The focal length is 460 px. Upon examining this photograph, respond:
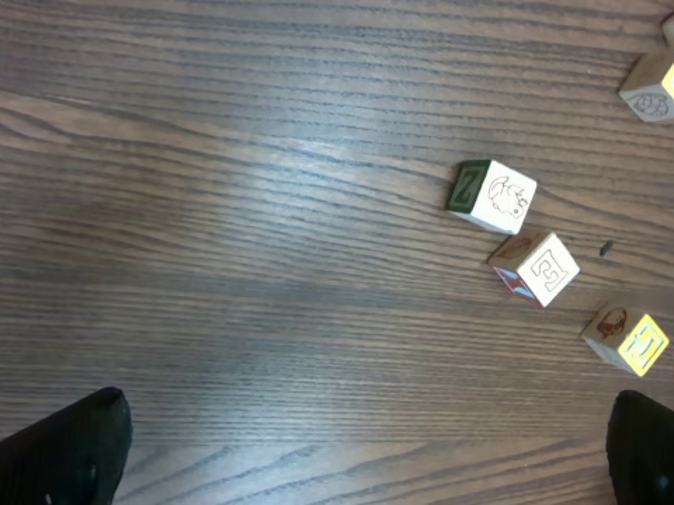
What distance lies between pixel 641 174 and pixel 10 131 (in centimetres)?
34.6

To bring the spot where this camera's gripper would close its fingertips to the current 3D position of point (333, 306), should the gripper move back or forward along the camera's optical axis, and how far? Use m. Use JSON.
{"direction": "forward", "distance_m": 0.152}

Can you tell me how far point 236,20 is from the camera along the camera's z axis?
0.706 ft

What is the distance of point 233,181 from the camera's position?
22.5 centimetres

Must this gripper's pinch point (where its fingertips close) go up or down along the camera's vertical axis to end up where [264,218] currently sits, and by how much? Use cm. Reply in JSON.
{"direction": "up", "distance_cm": 5.1}

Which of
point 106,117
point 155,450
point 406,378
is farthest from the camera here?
point 406,378

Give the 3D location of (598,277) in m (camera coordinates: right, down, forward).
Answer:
(0.170, 0.016, 0.286)

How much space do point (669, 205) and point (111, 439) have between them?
342mm

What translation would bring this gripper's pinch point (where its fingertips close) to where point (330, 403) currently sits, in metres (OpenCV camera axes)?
(-0.008, 0.050, 0.160)

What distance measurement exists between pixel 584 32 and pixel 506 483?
28.6 cm

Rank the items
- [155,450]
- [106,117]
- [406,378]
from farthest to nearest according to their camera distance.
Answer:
[406,378] > [155,450] > [106,117]

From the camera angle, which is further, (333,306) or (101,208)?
(333,306)

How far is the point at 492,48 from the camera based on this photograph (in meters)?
0.247

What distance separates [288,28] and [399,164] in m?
0.086

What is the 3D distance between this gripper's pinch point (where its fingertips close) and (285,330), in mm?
151

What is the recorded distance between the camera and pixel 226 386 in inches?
9.44

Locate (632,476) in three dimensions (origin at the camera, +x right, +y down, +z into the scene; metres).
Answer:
(0.053, 0.040, 0.078)

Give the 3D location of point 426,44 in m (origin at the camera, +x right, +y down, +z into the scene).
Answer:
(0.047, -0.110, 0.238)

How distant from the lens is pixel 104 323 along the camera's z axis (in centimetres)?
22.2

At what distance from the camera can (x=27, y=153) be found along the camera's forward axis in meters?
0.204

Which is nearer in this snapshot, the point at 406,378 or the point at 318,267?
the point at 318,267

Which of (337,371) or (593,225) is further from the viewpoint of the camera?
(593,225)

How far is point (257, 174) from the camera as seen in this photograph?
0.747 ft

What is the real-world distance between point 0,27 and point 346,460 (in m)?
0.267

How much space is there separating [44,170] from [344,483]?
224 millimetres

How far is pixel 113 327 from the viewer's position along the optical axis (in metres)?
0.223

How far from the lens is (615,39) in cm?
26.4
